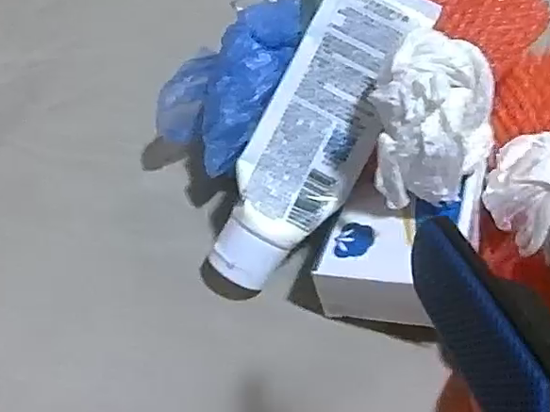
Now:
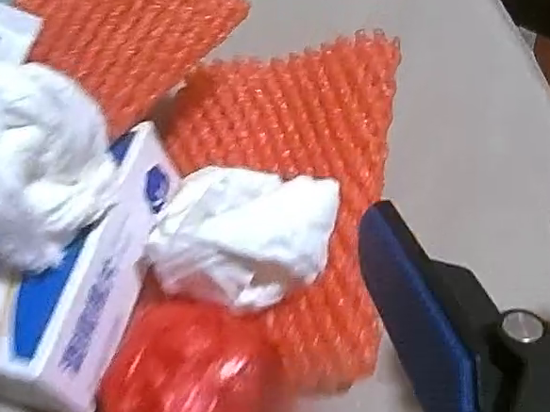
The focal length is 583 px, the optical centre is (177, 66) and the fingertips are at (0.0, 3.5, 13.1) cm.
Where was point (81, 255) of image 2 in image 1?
[465, 195]
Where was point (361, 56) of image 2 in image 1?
out of view
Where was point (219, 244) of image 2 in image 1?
[547, 184]
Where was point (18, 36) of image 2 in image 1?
[424, 17]
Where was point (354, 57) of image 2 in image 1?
out of view
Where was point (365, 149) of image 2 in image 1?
out of view
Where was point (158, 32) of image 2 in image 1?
[501, 27]
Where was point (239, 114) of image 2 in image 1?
[526, 97]
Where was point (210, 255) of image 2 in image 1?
[540, 194]
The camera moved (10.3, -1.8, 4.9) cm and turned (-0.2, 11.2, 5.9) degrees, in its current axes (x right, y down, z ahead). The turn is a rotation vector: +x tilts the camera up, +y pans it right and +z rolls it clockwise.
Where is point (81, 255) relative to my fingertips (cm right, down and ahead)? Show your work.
Match in image 1: (465, 195)
Lens distortion: too large to triangulate
Estimated depth ~ 16.7 cm
Right of the camera ~ -2.9 cm
Down from the camera ~ 5.7 cm
Offset = (right, down, depth) - fingertips = (-2.9, 5.7, 16.7) - (0.0, 3.5, 13.1) = (-2.9, 2.2, 3.6) cm
Is that point where the fingertips would close? no
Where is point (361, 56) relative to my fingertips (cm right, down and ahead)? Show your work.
Match in image 1: out of view, so can't triangulate
Estimated depth ~ 22.9 cm
Right of the camera ~ 7.5 cm
Down from the camera ~ -0.4 cm
Offset = (right, down, depth) - fingertips = (7.5, -0.4, 22.9) - (0.0, 3.5, 13.1) = (7.5, -3.9, 9.8) cm
Is that point where the fingertips would close? no
